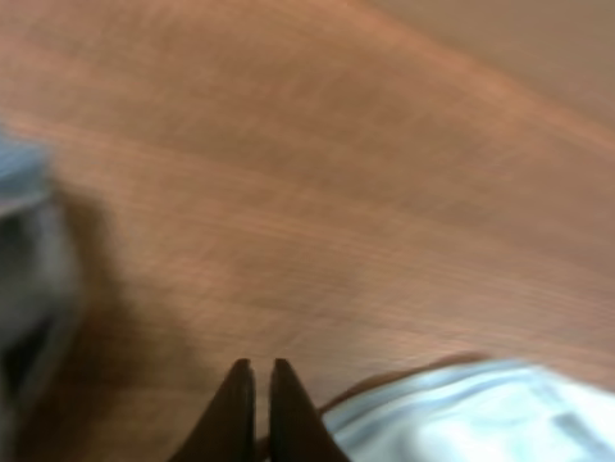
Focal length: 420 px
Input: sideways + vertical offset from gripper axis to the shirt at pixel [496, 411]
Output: The gripper should go 9.5 centimetres right and 6.8 centimetres down.
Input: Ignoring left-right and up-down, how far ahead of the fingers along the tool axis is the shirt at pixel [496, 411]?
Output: The shirt at pixel [496, 411] is 4.9 centimetres ahead.
